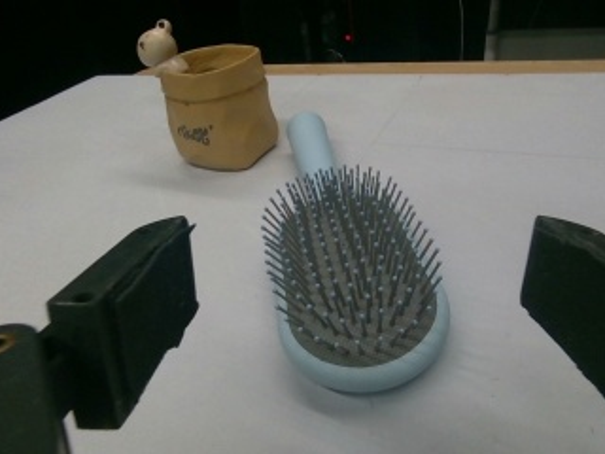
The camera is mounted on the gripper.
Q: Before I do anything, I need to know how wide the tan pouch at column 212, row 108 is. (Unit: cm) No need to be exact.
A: About 8 cm
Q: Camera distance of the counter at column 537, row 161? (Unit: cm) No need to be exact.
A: About 26 cm
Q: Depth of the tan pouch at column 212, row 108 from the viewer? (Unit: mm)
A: About 284 mm
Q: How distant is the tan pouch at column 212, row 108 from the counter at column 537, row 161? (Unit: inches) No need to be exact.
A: About 9 in
